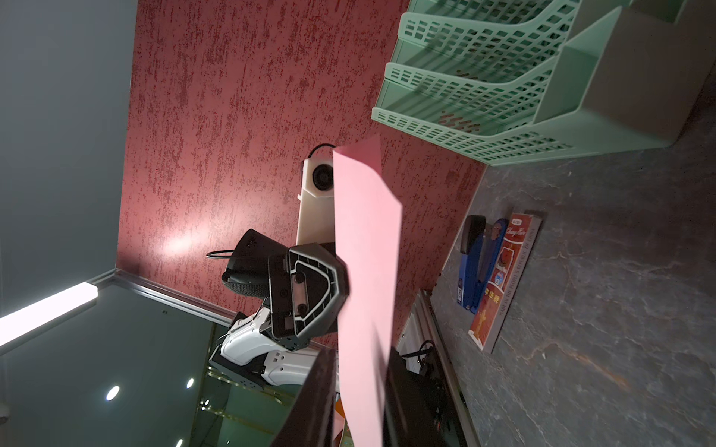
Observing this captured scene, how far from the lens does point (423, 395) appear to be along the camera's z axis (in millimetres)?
440

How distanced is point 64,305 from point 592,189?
43.01 inches

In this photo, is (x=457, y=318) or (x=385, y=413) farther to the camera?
(x=457, y=318)

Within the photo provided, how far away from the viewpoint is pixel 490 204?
1.629ft

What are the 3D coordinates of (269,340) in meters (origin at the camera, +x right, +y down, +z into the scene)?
(-0.146, 0.197, 0.435)

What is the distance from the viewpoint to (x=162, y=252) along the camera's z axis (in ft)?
2.607

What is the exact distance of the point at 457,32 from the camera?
43.7cm

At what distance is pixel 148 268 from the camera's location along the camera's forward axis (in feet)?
2.666

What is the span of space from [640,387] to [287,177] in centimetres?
69.2

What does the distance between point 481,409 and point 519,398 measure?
0.075 metres

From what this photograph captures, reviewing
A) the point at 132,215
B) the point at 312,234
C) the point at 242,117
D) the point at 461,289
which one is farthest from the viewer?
the point at 132,215

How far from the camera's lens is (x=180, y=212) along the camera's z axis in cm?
75.7

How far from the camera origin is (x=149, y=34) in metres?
0.645

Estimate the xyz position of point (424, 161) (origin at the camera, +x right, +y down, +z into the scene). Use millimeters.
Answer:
(188, -142, 663)

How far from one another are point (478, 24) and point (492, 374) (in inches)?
19.51

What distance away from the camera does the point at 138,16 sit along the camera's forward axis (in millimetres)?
638

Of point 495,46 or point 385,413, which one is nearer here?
point 385,413

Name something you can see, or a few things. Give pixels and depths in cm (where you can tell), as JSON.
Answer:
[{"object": "blue stapler", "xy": [484, 265], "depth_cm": 41.4}, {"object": "green tray rack", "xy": [503, 78]}, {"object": "paper", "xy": [366, 252]}, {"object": "red narrow box", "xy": [503, 279], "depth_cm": 36.5}]
